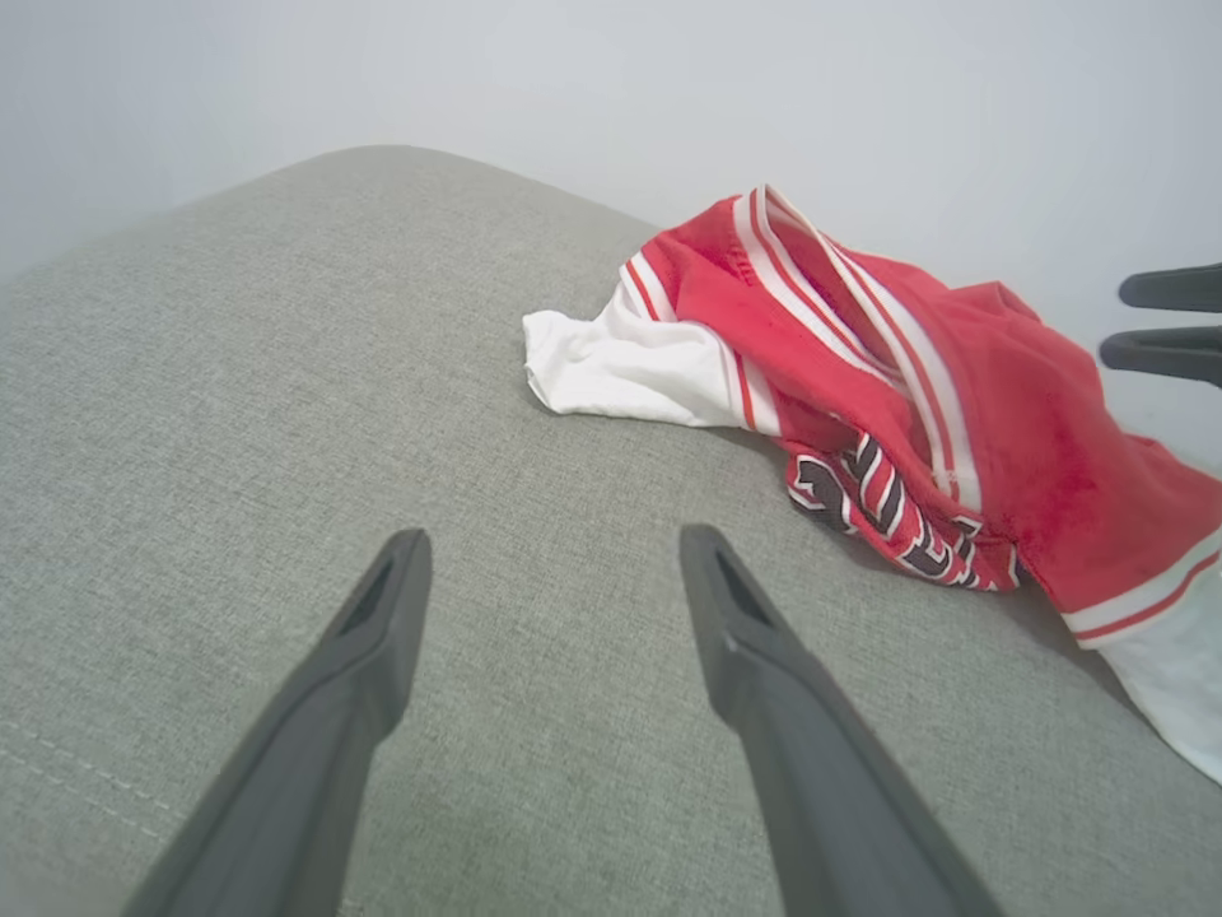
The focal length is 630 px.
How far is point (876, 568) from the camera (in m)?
0.258
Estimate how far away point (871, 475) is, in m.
0.241
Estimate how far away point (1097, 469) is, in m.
0.225
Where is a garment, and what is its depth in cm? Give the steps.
Location: (784, 335)
Edges: (931, 578), (1066, 340)
Apparent size = √((1066 − 931)² + (578 − 340)²) = 274 px
Real size ≈ 10.7 cm
Depth = focal length × real size ÷ apparent size = 630 × 10.7 ÷ 274 = 24.6 cm
